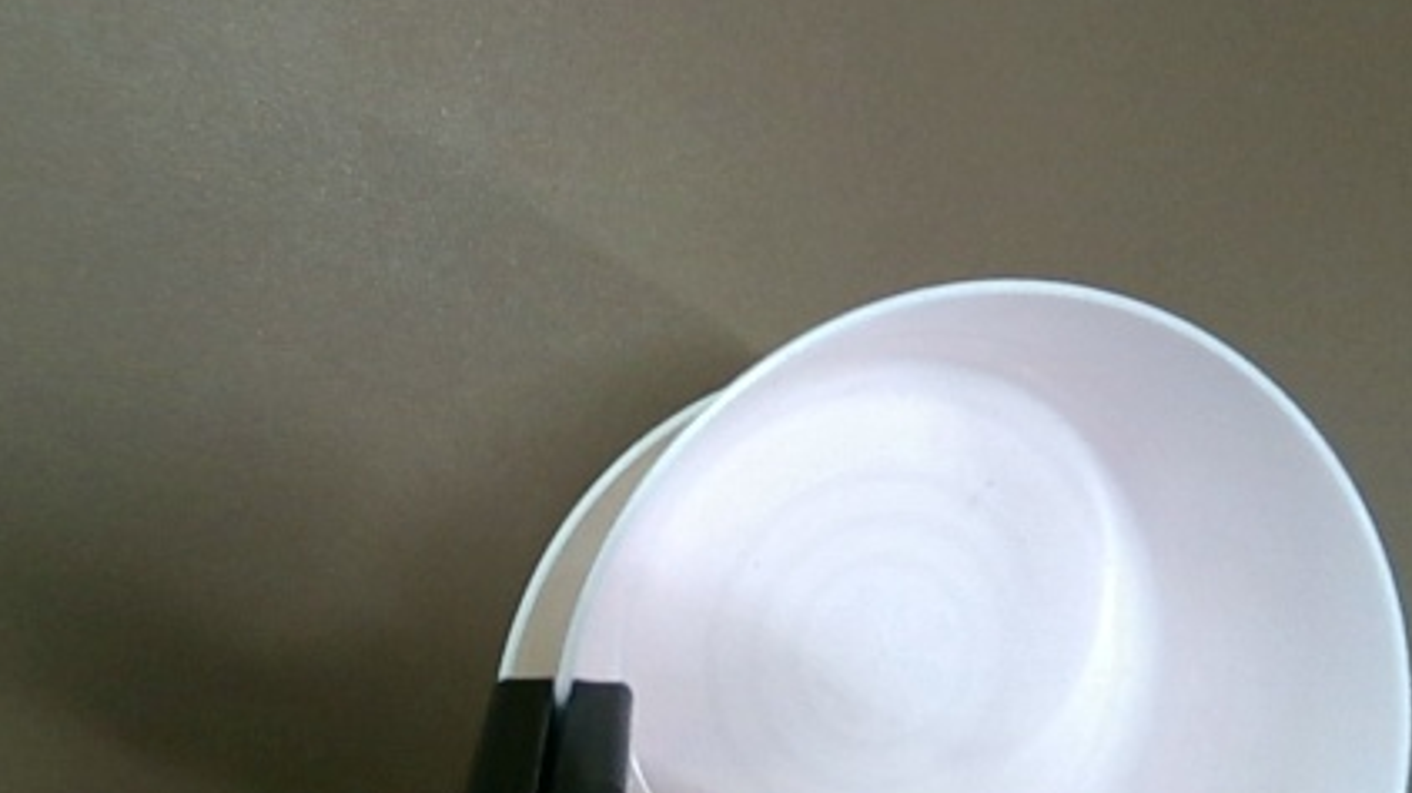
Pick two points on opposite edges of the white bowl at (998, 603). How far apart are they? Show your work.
Real size ≈ 11.7 cm
Opposite edges: (608, 475), (1408, 763)
Size in the image = √((1408 − 608)² + (763 − 475)²) = 850 px
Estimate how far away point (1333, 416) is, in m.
0.281
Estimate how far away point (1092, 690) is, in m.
0.205
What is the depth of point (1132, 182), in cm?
27.2
